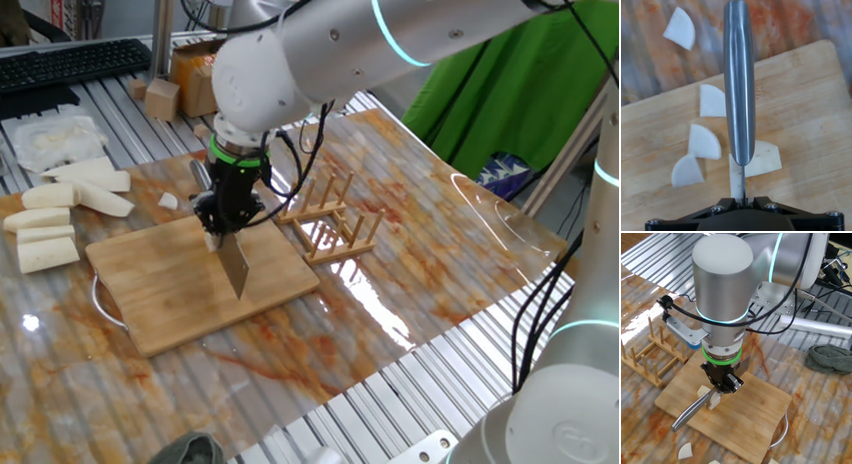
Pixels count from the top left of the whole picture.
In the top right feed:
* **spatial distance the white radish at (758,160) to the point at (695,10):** 18.1 centimetres
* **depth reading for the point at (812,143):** 33.3 centimetres
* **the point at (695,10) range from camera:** 35.0 centimetres
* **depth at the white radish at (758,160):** 30.9 centimetres
